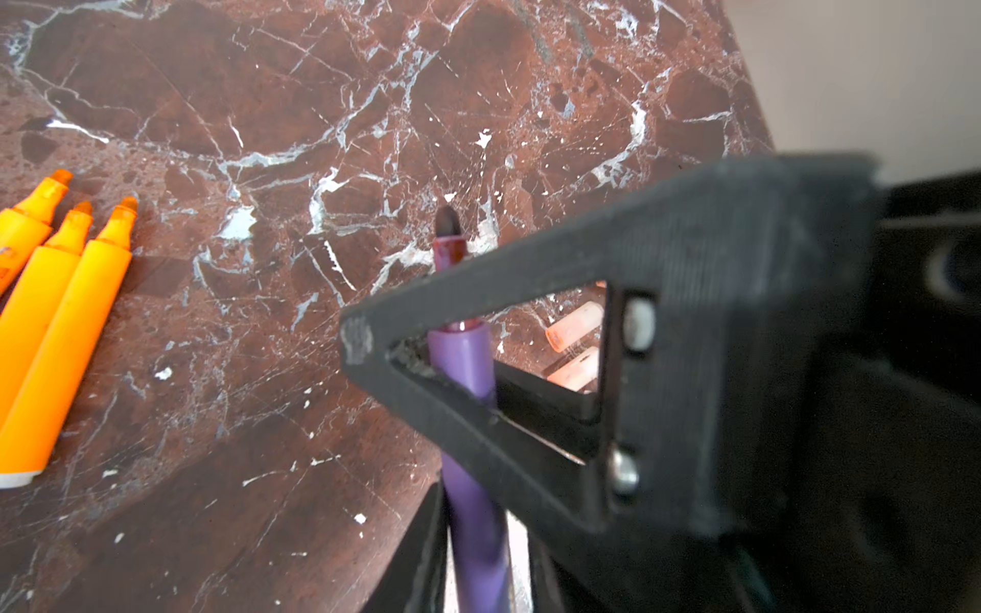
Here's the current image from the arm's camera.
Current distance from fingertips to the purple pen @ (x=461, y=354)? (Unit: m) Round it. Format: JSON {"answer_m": 0.04}
